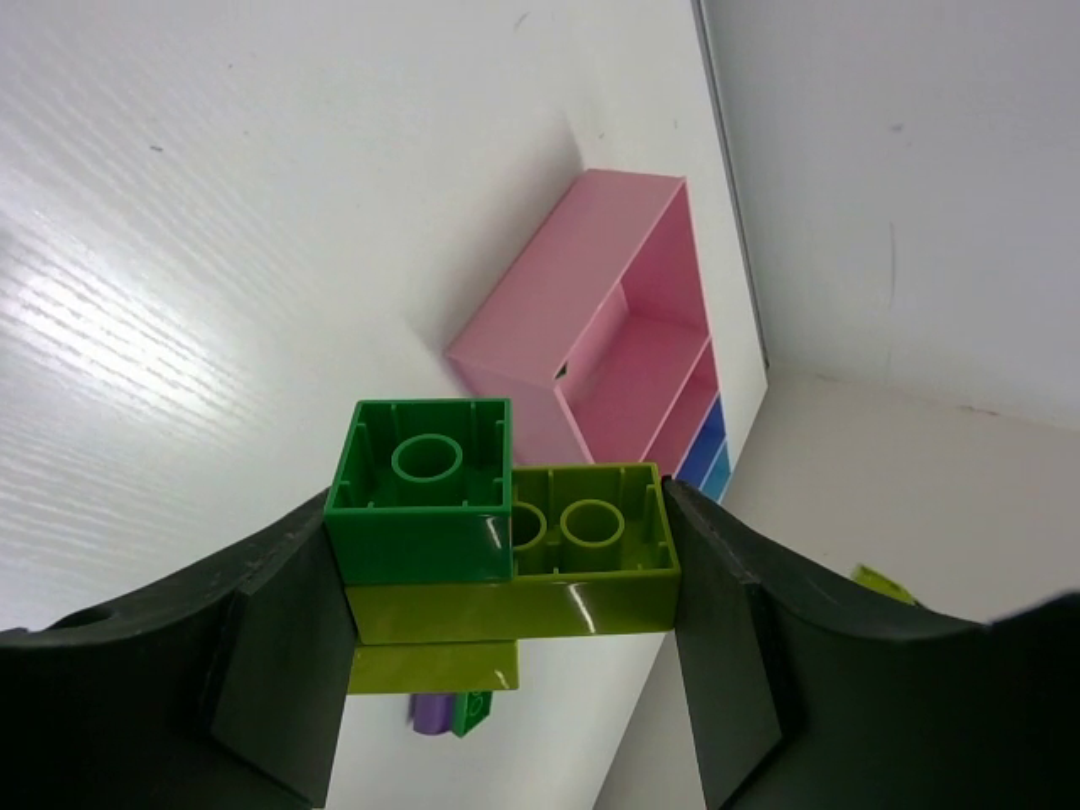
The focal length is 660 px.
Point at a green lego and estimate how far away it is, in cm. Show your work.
Pixel: (417, 505)
Opposite edges: (329, 493), (510, 491)
Apparent size = sqrt((510 - 329)^2 + (493 - 491)^2) = 181 px
Real size ≈ 3.3 cm
Depth = focal length * real size / apparent size = 660 * 3.3 / 181 = 12.0 cm
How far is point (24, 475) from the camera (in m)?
0.212
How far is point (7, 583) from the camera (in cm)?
21.6
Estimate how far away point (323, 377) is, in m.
0.302
